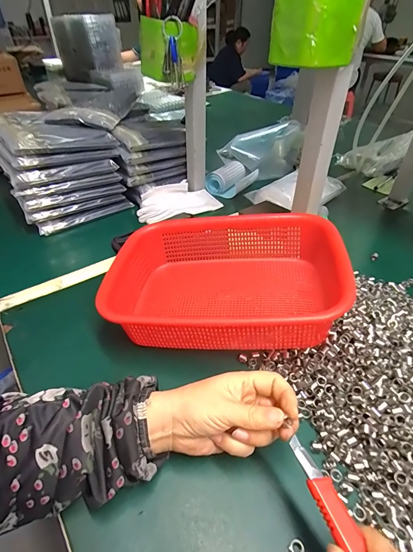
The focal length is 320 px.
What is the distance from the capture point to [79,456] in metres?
0.252

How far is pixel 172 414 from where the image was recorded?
27.3 centimetres

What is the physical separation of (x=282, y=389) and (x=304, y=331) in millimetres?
79

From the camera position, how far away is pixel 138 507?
0.910 ft

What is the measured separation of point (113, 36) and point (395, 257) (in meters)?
1.980

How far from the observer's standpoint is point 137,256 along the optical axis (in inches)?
18.65

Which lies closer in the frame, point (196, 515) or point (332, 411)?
point (196, 515)

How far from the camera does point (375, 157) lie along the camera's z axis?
2.704 ft

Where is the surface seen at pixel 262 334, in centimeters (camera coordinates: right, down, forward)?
(6.0, 6.2, 34.2)

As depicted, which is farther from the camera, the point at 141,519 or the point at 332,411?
the point at 332,411

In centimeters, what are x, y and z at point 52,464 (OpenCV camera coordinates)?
(-12.4, 15.2, 26.1)

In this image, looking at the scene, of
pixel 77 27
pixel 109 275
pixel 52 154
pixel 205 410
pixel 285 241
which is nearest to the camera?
pixel 205 410

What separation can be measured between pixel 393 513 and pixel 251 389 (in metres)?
0.149

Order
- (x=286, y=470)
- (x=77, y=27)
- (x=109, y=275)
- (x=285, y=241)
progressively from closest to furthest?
(x=286, y=470) → (x=109, y=275) → (x=285, y=241) → (x=77, y=27)

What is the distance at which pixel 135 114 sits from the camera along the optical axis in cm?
75.2

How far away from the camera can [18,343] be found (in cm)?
41.3

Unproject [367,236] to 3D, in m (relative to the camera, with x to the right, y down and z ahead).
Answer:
(0.348, -0.086, 0.699)

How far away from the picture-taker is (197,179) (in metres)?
0.734

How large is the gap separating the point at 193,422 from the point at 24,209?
20.05 inches

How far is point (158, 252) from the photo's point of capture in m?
0.510

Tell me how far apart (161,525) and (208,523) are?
0.039 m

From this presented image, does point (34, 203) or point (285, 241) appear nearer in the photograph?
point (285, 241)

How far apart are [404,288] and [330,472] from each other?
12.21 inches
